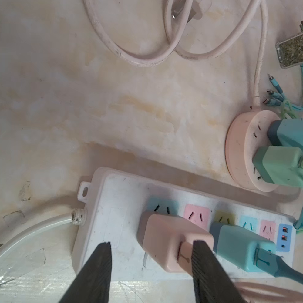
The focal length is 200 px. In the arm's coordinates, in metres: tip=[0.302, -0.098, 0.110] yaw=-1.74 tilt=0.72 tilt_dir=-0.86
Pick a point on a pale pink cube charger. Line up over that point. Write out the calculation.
Pale pink cube charger: at (168, 249)
Spot straight below the gripper: (103, 216)
Gap right in the image ≈ 0.031 m
Gap up in the image ≈ -0.014 m
Image right, in the arm's axes = (cos(yaw), sin(yaw)) = (cos(-1.74), sin(-1.74)) = (-0.168, -0.986)
Image up, in the arm's axes = (-sin(yaw), cos(yaw)) = (0.986, -0.168)
Move = gap right × image right + gap up × image up = 0.031 × (-0.168, -0.986) + (-0.014) × (0.986, -0.168) = (-0.019, -0.028) m
New position = tip + move = (0.302, -0.098) + (-0.019, -0.028) = (0.283, -0.126) m
Length of the move = √((-0.019)² + (-0.028)²) = 0.034 m
Lined up before the move (within 0.02 m)? 0.034 ≥ 0.02, so no
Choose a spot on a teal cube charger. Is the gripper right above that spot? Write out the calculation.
Teal cube charger: at (243, 249)
Spot straight below the gripper: (103, 216)
Gap right in the image ≈ 0.113 m
Gap up in the image ≈ -0.033 m
Image right, in the arm's axes = (cos(yaw), sin(yaw)) = (cos(-1.74), sin(-1.74)) = (-0.168, -0.986)
Image up, in the arm's axes = (-sin(yaw), cos(yaw)) = (0.986, -0.168)
Move = gap right × image right + gap up × image up = 0.113 × (-0.168, -0.986) + (-0.033) × (0.986, -0.168) = (-0.052, -0.106) m
New position = tip + move = (0.302, -0.098) + (-0.052, -0.106) = (0.250, -0.204) m
Length of the move = √((-0.052)² + (-0.106)²) = 0.118 m
Lined up (within 0.02 m)? 0.118 ≥ 0.02, so no
